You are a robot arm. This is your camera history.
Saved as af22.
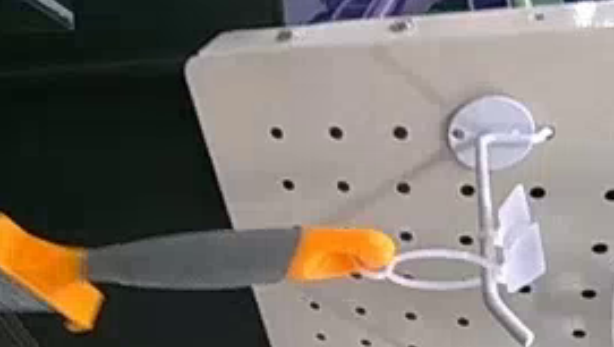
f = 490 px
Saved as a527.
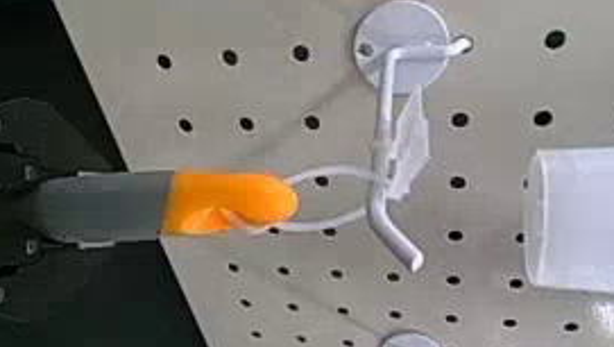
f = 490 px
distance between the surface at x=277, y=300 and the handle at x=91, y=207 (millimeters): 173
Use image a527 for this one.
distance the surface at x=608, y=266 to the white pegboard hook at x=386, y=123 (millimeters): 64
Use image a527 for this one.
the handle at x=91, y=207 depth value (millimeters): 116
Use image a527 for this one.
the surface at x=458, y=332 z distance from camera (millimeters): 255
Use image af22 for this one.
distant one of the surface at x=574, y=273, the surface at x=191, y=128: surface at x=191, y=128
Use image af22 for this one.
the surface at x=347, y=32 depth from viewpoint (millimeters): 209
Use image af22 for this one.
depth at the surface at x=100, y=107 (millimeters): 284
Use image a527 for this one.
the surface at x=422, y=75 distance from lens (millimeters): 177
